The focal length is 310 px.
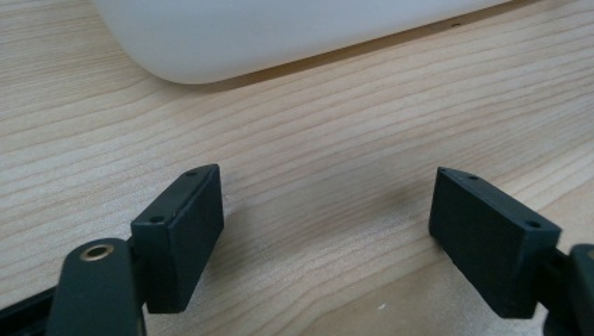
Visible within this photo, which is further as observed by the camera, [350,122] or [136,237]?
[350,122]

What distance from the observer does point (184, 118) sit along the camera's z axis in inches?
5.08

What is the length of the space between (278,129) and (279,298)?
65mm

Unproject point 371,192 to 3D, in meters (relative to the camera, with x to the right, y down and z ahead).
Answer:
(0.028, 0.009, 0.113)

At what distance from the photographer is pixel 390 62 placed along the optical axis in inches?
5.70

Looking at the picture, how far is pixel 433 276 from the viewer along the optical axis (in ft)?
0.33

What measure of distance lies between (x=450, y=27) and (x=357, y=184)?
4.19 inches

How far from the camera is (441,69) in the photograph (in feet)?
0.47

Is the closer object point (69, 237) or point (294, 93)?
point (69, 237)

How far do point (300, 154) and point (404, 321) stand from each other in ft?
0.22

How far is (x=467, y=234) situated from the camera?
2.83 inches

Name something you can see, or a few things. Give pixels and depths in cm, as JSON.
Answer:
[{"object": "bin wall", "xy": [280, 35], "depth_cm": 11.7}]

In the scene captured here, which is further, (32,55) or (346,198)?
(32,55)

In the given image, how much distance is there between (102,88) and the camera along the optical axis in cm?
13.6

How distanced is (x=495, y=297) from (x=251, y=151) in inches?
3.54

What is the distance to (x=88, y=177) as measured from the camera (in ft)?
0.38

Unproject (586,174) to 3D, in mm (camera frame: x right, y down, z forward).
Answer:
(111, 2, 116)

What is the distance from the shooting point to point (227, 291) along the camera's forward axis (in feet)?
0.32
